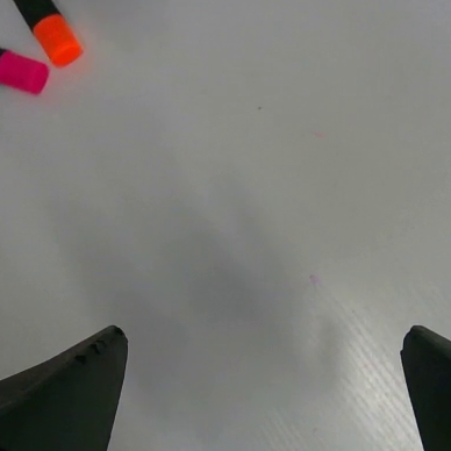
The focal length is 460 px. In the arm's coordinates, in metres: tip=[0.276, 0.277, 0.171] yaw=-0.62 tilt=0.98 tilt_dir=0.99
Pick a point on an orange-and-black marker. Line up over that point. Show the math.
Orange-and-black marker: pixel (40, 13)
Where the gripper would land: (280, 333)
Error right in the picture ≈ -0.183 m
Error up in the picture ≈ 0.248 m
Picture right, in the arm's axes = (cos(yaw), sin(yaw)) = (cos(-0.62), sin(-0.62)) = (0.814, -0.581)
Picture up, in the arm's axes = (-sin(yaw), cos(yaw)) = (0.581, 0.814)
Move = error right × picture right + error up × picture up = -0.183 × (0.814, -0.581) + 0.248 × (0.581, 0.814) = (-0.005, 0.308) m
New position = tip + move = (0.276, 0.277) + (-0.005, 0.308) = (0.271, 0.585) m
Distance to move = √((-0.005)² + 0.308²) = 0.308 m
Lined up before the move (within 0.02 m)? 0.308 ≥ 0.02, so no
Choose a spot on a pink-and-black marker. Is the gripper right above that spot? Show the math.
Pink-and-black marker: pixel (1, 65)
Where the gripper would land: (280, 333)
Error right in the picture ≈ -0.211 m
Error up in the picture ≈ 0.206 m
Picture right, in the arm's axes = (cos(yaw), sin(yaw)) = (cos(-0.62), sin(-0.62)) = (0.814, -0.581)
Picture up, in the arm's axes = (-sin(yaw), cos(yaw)) = (0.581, 0.814)
Move = error right × picture right + error up × picture up = -0.211 × (0.814, -0.581) + 0.206 × (0.581, 0.814) = (-0.052, 0.290) m
New position = tip + move = (0.276, 0.277) + (-0.052, 0.290) = (0.224, 0.567) m
Distance to move = √((-0.052)² + 0.290²) = 0.295 m
Lined up (within 0.02 m)? 0.295 ≥ 0.02, so no
